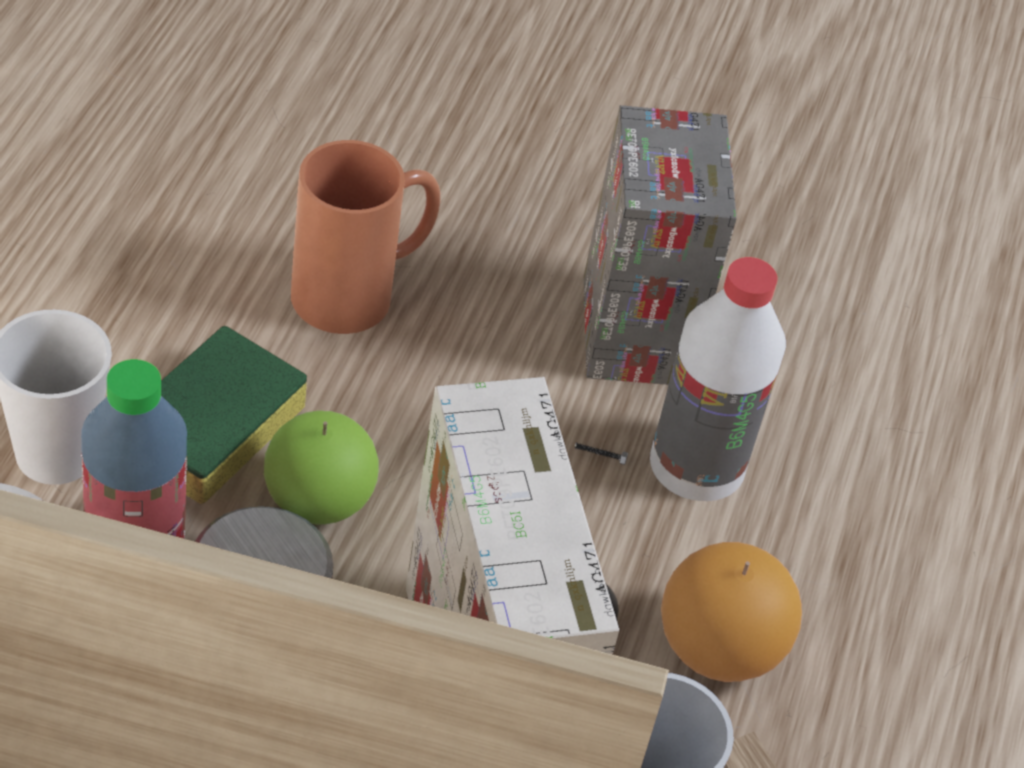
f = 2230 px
- Work out how far the sponge at (x=230, y=406) is from the cup at (x=51, y=368). Measure in metres.
- approx 0.11 m
- Where along the depth axis is the cup at (x=51, y=368), counting from the camera, in metres?
- Its depth is about 1.38 m.
- how about the sponge at (x=230, y=406), is it farther than 0.8 m from the camera
Write 1 for yes and 0 for no.
- 1
- What's the z-distance of the mug at (x=352, y=241) from the camera, in metres?
- Looks like 1.43 m.
- The surface at (x=166, y=102) vs the box at (x=656, y=239), which is nearer the lens?
- The box at (x=656, y=239), by the look of it.
